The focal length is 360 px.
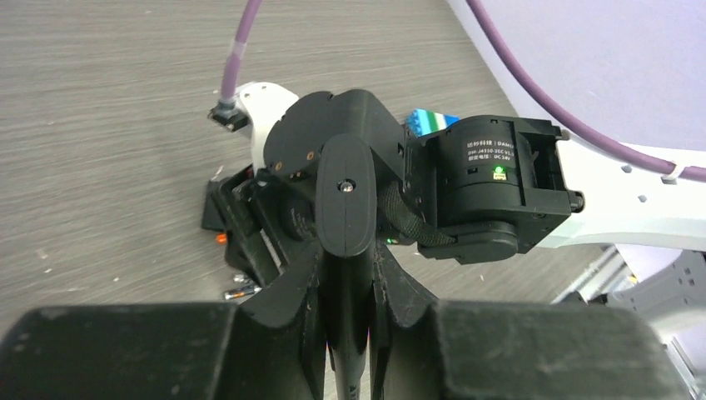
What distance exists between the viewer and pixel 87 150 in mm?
389

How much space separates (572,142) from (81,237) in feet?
1.42

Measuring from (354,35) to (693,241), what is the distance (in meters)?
0.59

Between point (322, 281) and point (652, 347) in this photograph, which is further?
point (322, 281)

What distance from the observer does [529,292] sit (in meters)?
0.60

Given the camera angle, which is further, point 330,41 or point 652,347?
point 330,41

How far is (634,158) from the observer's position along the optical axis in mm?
205

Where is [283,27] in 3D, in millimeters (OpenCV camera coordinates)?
(-115, -286, 593)

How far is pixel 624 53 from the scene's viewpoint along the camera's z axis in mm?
658

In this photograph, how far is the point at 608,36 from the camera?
671 millimetres

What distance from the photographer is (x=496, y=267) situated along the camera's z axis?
0.59m

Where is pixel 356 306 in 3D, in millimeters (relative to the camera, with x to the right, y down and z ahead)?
(1, 27, 92)

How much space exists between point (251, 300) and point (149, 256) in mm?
352

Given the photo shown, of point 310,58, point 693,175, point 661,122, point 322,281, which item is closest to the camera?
point 322,281

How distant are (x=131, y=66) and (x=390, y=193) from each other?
1.384 ft

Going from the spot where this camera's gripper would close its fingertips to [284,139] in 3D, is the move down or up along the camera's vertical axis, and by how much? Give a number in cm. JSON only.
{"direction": "up", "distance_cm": 5.2}

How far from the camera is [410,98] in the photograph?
0.67 meters

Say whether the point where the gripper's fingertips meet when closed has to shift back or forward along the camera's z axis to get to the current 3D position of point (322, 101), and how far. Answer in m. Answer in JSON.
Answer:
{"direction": "forward", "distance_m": 0.046}

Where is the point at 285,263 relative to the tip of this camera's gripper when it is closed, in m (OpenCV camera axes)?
(-0.052, 0.033, 0.146)

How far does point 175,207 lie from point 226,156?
9.2 cm

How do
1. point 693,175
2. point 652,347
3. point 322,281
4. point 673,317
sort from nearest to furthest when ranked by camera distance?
point 652,347
point 322,281
point 693,175
point 673,317

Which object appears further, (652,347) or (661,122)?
(661,122)

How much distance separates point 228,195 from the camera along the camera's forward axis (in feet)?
0.90

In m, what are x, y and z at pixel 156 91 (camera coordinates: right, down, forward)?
(-0.248, -0.138, 0.451)

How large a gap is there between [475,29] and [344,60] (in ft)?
1.35

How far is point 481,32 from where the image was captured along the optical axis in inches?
33.09

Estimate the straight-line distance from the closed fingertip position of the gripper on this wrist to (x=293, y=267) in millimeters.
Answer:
46
